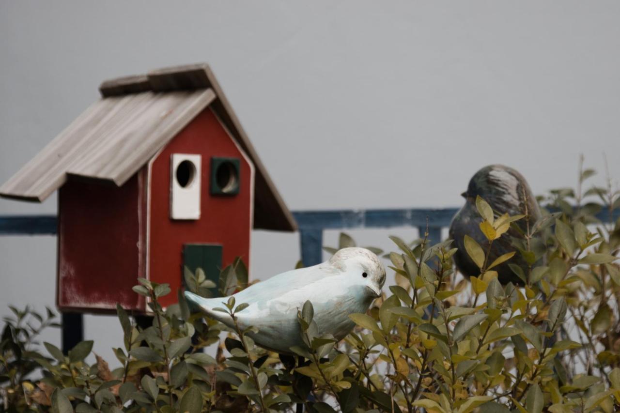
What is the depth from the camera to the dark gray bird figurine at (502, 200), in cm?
419.3
